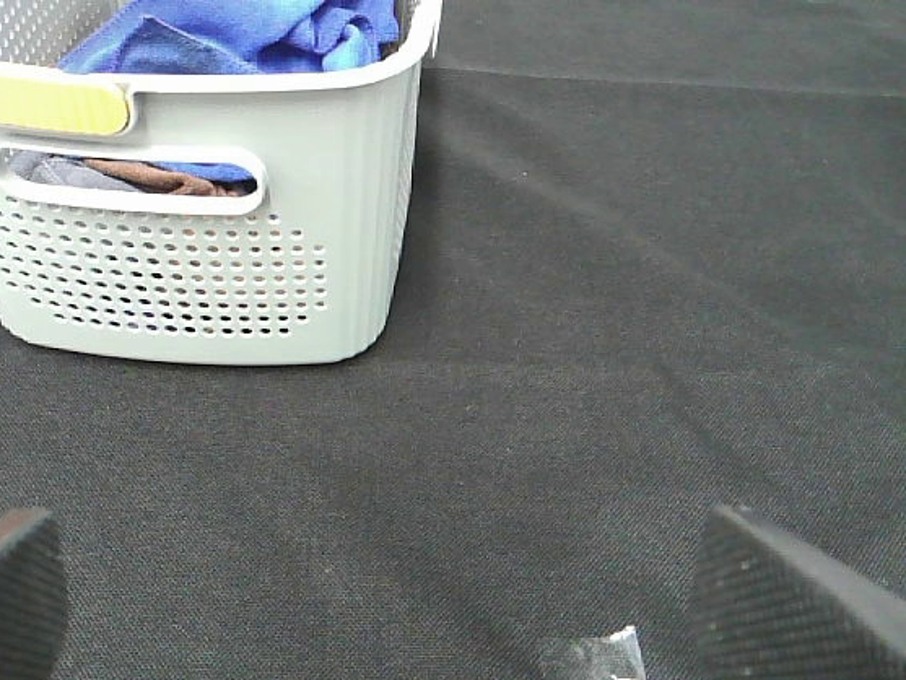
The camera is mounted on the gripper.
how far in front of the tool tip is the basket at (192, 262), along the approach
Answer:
Around 28.4cm to go.
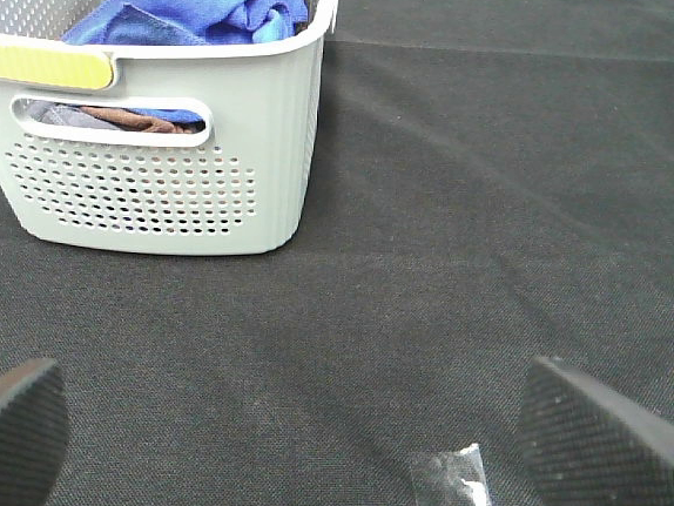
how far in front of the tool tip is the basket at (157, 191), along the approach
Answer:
Around 28.8cm to go.
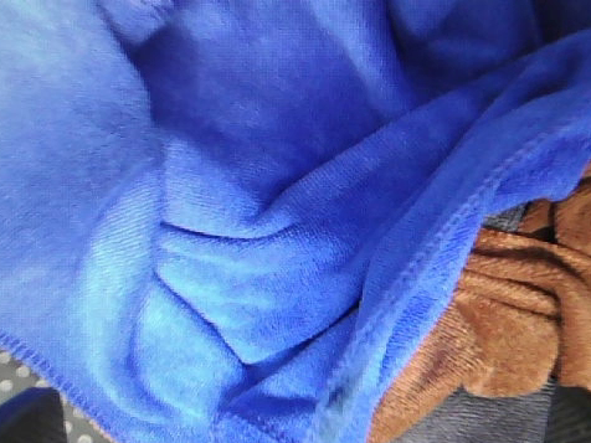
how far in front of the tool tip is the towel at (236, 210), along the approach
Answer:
Around 7.7cm to go.
